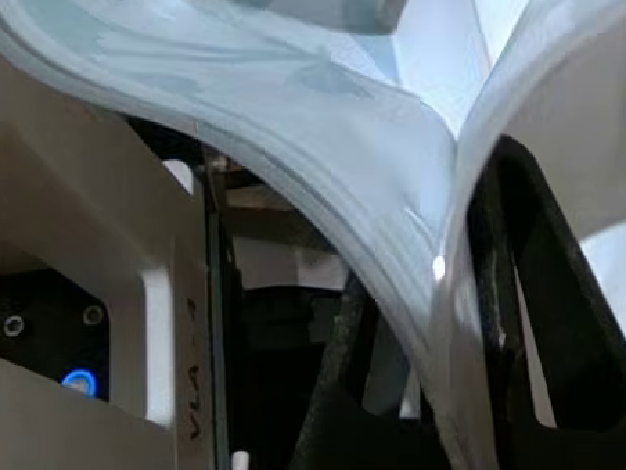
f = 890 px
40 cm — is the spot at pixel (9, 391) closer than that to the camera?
Yes.
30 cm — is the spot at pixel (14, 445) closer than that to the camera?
Yes.
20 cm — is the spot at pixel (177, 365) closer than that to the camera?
No.
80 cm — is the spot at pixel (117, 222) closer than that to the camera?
Yes.
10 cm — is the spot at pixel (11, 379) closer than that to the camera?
No.
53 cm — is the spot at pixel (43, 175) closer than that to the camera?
Yes.
